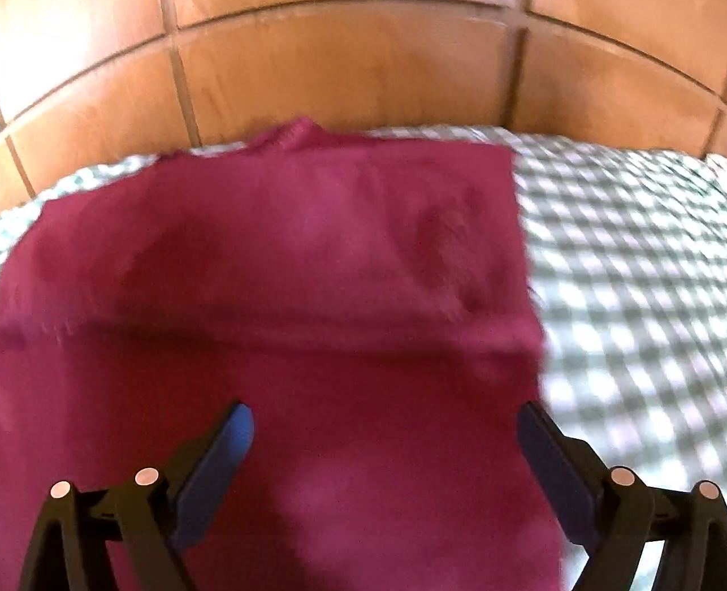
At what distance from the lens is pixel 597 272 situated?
0.190 m

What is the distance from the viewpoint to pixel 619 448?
115mm

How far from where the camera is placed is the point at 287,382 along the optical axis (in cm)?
14.1

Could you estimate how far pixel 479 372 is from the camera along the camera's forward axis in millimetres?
140

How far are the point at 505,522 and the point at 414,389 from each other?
2.59 inches

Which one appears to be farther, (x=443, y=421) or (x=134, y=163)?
(x=134, y=163)

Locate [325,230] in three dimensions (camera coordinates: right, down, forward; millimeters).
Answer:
(-20, -34, 178)

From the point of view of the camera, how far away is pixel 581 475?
6.2cm

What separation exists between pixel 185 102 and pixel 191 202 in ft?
0.872

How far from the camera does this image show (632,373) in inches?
5.54

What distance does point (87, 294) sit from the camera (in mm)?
167

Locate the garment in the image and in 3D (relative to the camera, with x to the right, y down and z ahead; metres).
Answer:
(273, 296), at (-0.042, 0.000, 0.159)

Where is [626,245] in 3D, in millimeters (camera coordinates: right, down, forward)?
(198, -40, 207)

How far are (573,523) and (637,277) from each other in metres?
0.201

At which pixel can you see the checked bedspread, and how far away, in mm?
[669,301], 172 mm

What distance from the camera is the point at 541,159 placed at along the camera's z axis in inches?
10.99

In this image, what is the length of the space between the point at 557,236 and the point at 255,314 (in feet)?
0.649

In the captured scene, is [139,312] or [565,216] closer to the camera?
[139,312]
